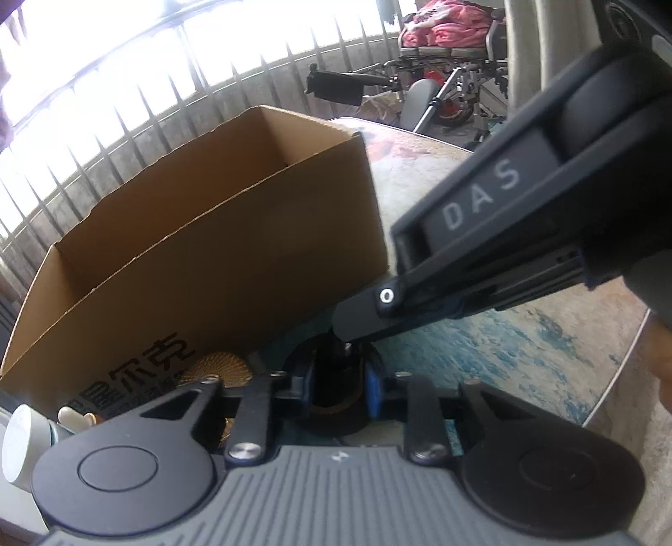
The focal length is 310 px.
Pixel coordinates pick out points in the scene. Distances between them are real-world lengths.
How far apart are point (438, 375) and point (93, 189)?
1.728 meters

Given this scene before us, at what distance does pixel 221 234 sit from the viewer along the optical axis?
0.487 ft

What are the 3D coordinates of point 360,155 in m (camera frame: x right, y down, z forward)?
(0.013, -0.071, 0.160)

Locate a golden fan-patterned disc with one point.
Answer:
[223,370]

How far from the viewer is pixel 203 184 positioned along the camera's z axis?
12.84 inches

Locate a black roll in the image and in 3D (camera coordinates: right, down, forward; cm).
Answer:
(336, 414), at (0.0, 6.0, 14.1)

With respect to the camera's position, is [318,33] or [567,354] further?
[318,33]

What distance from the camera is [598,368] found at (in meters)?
0.138

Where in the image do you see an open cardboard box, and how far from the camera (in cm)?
[210,252], 15.1 cm

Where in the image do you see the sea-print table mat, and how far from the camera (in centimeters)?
(504,349), 17.0 centimeters

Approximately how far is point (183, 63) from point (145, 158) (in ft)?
1.654

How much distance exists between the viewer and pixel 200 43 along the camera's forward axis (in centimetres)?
104.0

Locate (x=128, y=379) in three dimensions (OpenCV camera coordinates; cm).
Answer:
(-14.0, 6.2, 17.1)

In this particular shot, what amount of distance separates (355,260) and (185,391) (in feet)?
0.480

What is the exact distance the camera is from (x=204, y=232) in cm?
14.3

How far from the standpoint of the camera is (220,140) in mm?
301

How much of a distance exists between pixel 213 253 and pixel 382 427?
0.429ft

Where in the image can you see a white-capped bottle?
(19, 450)

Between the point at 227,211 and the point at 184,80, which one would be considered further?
the point at 184,80

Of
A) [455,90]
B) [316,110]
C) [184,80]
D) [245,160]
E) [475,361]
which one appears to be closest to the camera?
[475,361]

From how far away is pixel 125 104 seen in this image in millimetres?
1048

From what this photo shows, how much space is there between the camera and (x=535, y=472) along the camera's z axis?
0.155 ft
